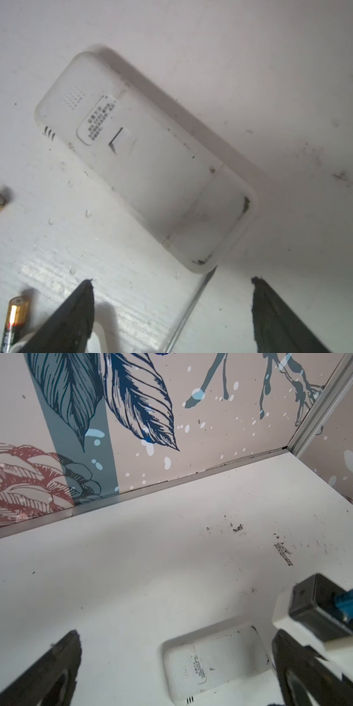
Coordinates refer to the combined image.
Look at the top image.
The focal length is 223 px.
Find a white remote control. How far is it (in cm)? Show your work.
Location: (143, 164)
Endpoints: (116, 193), (178, 125)
Apparent span = √((178 - 116)² + (193 - 125)²) = 92 px
Real span ≈ 5.0 cm
Distance = focal length · real span / apparent span = 223 · 5.0 / 92 = 12.1 cm
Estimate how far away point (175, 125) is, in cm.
12.8
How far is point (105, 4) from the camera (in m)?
0.14
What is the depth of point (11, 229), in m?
0.14
